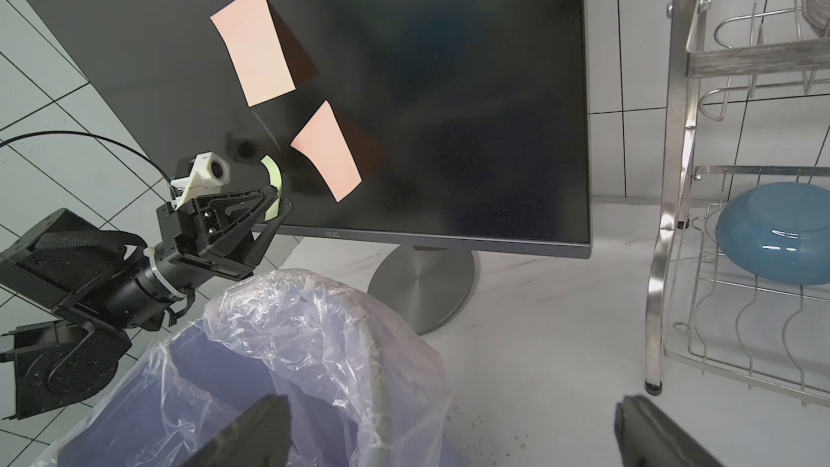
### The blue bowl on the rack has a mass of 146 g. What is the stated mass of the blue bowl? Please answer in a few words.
146 g

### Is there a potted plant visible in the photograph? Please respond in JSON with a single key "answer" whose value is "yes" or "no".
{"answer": "no"}

### Checking alignment with the curled green sticky note near [273, 172]: does the arm go left or right?
left

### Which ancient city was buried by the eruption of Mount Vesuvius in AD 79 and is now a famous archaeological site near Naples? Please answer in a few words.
Pompeii

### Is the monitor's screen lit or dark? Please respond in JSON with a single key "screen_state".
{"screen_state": "dark"}

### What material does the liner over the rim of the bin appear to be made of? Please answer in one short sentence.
The liner appears to be made of thin, translucent plastic.

